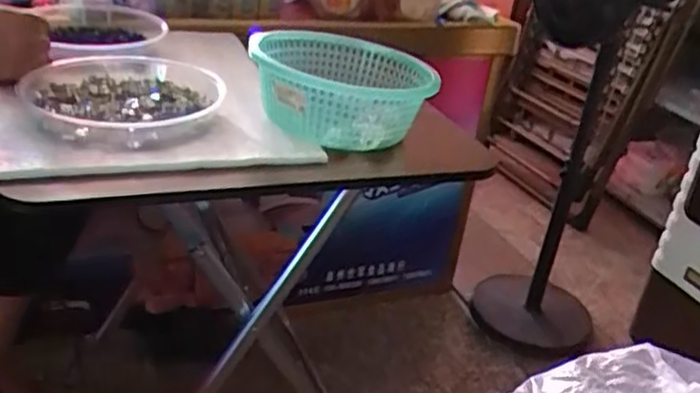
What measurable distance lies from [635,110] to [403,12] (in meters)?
1.044

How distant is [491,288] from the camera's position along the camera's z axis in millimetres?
1723

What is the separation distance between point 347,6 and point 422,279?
0.710m

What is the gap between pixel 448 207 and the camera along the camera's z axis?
1.591 meters

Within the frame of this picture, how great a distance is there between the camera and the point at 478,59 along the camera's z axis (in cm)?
157.7

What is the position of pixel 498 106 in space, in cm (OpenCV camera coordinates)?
(52.8, -32.0, 243.2)

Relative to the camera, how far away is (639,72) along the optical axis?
2067 millimetres

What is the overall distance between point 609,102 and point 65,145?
1.757 m

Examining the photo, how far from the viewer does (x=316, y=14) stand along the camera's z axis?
137.9 centimetres

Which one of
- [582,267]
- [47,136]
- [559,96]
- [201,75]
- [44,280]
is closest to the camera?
[47,136]

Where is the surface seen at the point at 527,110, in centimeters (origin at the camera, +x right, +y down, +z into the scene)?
(64.5, -31.5, 249.8)

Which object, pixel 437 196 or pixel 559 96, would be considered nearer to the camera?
pixel 437 196

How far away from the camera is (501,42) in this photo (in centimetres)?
156.9

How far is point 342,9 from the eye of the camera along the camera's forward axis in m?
1.401

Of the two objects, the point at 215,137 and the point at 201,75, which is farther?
the point at 201,75

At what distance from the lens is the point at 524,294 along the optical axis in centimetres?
172.7

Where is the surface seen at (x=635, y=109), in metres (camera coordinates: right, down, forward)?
(0.876, -0.269, 2.108)

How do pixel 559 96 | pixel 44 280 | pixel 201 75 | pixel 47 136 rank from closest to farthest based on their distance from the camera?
1. pixel 47 136
2. pixel 201 75
3. pixel 44 280
4. pixel 559 96

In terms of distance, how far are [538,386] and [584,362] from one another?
0.026 metres

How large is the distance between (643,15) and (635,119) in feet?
1.110

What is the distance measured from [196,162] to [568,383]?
523 millimetres

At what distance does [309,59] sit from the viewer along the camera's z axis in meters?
0.957

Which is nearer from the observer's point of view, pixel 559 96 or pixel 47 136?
pixel 47 136
